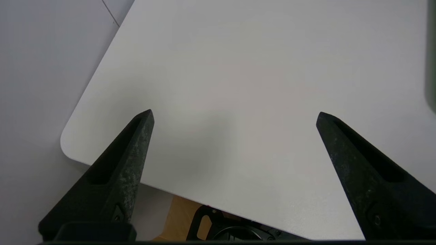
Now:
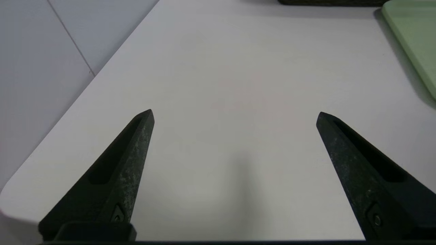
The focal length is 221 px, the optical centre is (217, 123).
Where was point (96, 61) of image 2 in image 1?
[119, 8]
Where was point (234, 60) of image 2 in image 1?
[259, 24]
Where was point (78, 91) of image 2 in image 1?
[105, 44]
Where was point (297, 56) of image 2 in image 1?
[324, 30]
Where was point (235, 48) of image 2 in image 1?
[262, 9]
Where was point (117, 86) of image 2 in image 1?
[142, 43]
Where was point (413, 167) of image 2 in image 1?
hidden
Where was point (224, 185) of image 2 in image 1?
[233, 157]
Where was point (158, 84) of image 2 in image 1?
[182, 45]
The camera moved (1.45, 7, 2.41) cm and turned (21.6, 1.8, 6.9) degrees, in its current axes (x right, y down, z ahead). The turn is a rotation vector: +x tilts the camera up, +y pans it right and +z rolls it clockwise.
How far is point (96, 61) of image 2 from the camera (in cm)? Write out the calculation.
In image 1: (119, 8)
Lens distortion: small
Without the rotation = (119, 8) rotated by (-21.6, -1.8, -6.9) degrees = (114, 111)
Shift in y = 111 - 61 = 50 px
Pixels from centre = 111 - 123 = -12 px
Depth = (focal length × move down - pixels from centre × move ahead) / shift = (221 × 7 - (-12) × 2.41) / 50 = (1547 - (-28.92)) / 50 = 1575.92 / 50 = 31.5 cm
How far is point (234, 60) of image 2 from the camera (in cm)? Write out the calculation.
In image 1: (259, 24)
Lens distortion: small
Without the rotation = (259, 24) rotated by (-21.6, -1.8, -6.9) degrees = (242, 110)
Shift in y = 110 - 60 = 50 px
Pixels from centre = 110 - 123 = -13 px
Depth = (focal length × move down - pixels from centre × move ahead) / shift = (221 × 7 - (-13) × 2.41) / 50 = (1547 - (-31.33)) / 50 = 1578.33 / 50 = 31.6 cm
